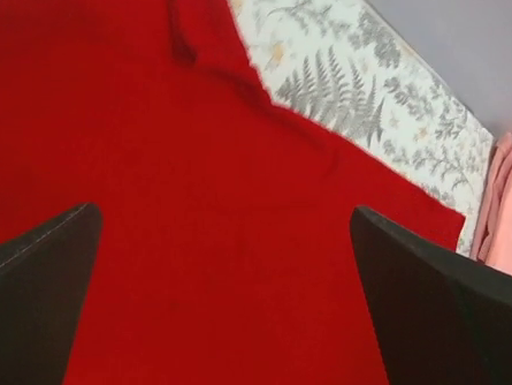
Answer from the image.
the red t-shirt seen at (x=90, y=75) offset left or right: left: 8.8 cm
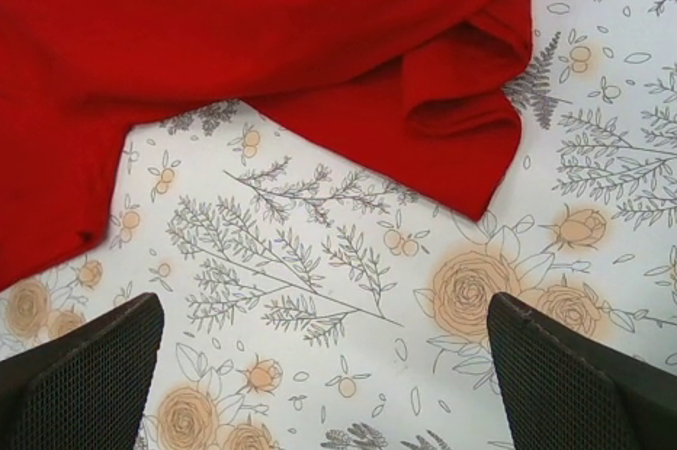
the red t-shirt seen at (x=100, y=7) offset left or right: left: 15.9 cm
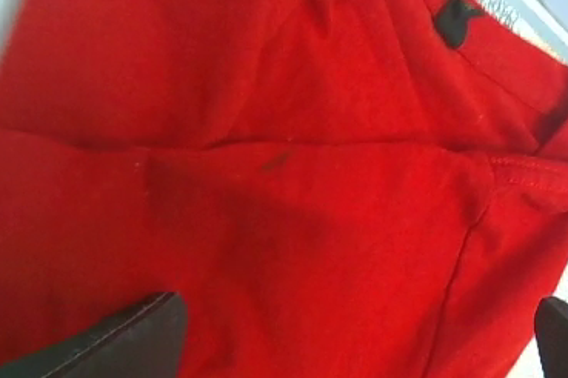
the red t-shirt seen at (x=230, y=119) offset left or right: left: 3.4 cm
